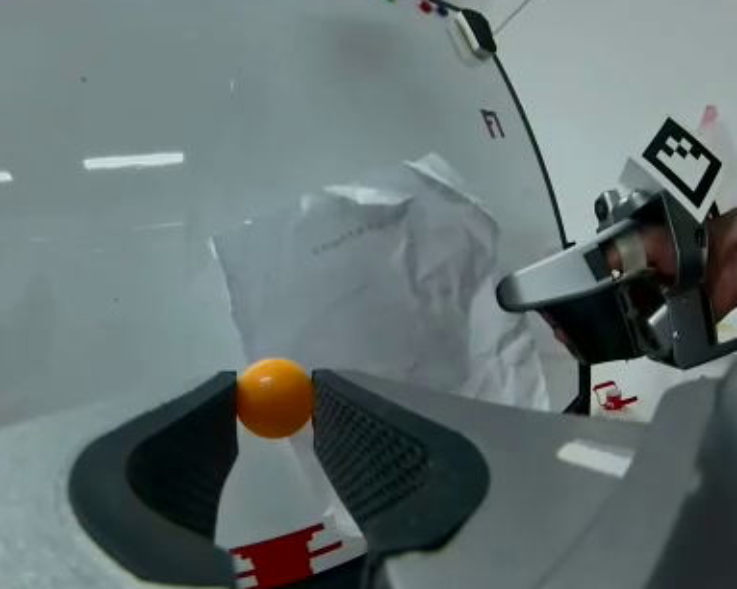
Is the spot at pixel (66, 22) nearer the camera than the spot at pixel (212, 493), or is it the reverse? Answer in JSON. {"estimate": "spot at pixel (212, 493)"}
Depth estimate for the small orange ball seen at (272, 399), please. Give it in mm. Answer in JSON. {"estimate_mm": 102}
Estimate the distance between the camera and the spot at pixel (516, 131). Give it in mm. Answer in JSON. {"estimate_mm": 538}
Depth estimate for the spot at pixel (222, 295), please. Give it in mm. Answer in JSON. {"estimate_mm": 247}
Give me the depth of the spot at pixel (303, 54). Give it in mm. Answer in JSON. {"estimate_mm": 295}
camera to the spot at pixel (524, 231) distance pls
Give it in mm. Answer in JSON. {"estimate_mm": 507}
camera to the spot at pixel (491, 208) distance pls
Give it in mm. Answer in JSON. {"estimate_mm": 458}
